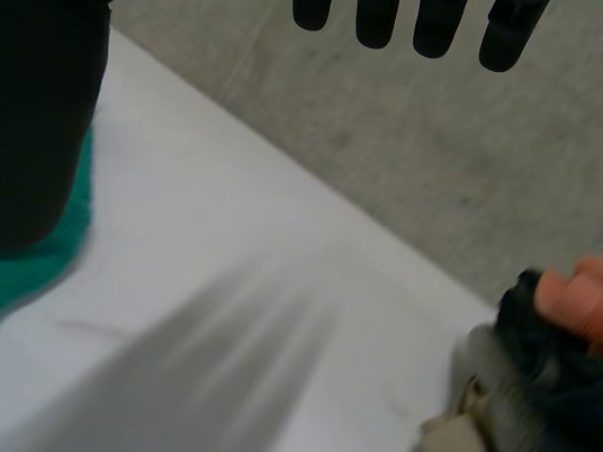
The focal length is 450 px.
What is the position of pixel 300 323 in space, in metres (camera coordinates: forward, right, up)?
(0.344, -0.001, -0.074)

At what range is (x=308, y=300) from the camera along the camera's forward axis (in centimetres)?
37.6

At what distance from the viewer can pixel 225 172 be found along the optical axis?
0.500 meters

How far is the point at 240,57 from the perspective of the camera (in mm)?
697

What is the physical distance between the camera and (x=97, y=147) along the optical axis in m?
0.380

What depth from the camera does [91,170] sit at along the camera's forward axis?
34.6 centimetres

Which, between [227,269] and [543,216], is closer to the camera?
[227,269]

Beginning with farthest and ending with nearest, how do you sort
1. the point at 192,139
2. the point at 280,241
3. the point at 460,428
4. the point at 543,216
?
the point at 543,216 → the point at 192,139 → the point at 280,241 → the point at 460,428

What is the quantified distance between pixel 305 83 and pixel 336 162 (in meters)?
0.131

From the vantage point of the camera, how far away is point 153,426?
0.684 feet

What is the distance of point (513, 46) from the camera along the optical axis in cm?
8.5

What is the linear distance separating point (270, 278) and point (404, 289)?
0.215 metres

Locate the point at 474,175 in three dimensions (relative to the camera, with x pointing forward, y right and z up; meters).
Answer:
(0.638, 0.248, 0.072)

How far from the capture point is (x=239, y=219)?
0.423m

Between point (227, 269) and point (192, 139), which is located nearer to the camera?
point (227, 269)

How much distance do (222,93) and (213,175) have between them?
0.302 m

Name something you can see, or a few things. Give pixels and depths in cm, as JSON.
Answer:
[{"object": "white desk", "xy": [215, 273], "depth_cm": 33.2}]

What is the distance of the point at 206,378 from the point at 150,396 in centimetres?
3.6
